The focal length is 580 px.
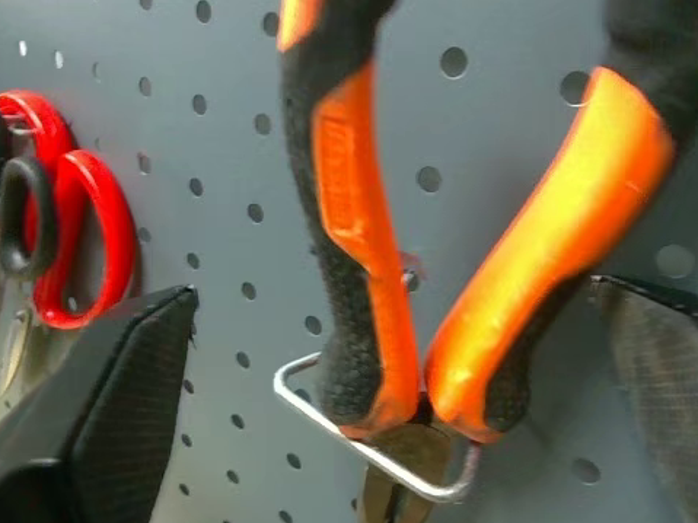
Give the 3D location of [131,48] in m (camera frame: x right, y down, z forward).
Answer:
(-0.063, -0.062, 0.163)

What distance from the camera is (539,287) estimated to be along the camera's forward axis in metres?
0.084

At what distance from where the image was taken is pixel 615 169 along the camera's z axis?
75mm

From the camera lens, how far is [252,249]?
0.515ft

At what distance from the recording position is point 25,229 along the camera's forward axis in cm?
19.1

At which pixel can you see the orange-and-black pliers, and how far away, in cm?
(553,225), 8.1 cm

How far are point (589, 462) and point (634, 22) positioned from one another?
8.7 centimetres

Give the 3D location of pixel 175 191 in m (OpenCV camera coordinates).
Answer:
(-0.052, -0.021, 0.169)

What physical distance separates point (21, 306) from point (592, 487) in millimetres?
230

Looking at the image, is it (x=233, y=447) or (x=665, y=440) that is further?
(x=233, y=447)

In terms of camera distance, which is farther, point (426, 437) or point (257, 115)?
point (257, 115)

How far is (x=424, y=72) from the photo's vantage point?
116mm

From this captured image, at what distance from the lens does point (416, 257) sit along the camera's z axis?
0.128 metres

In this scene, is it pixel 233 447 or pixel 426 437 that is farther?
pixel 233 447

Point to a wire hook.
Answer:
[373, 447]

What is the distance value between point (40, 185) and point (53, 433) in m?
0.136

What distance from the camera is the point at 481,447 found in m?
0.130

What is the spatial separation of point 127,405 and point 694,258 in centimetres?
9.4

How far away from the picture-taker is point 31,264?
0.609 feet
